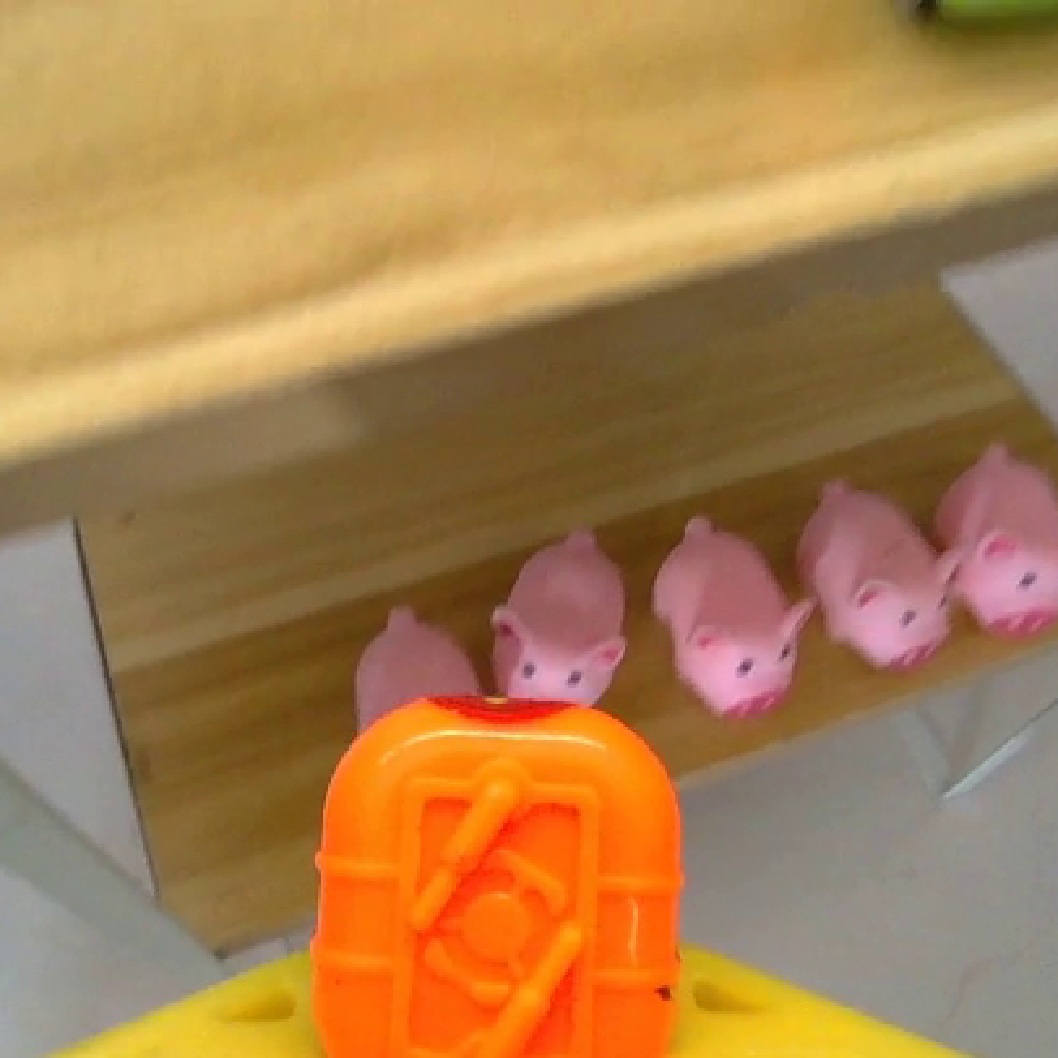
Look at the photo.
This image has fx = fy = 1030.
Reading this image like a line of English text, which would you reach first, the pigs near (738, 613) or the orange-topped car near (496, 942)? the orange-topped car
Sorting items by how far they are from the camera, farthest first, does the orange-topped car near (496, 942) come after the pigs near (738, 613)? yes
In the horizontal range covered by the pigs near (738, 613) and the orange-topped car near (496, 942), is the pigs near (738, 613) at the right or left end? right
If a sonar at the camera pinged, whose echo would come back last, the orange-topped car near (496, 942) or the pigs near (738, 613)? the pigs
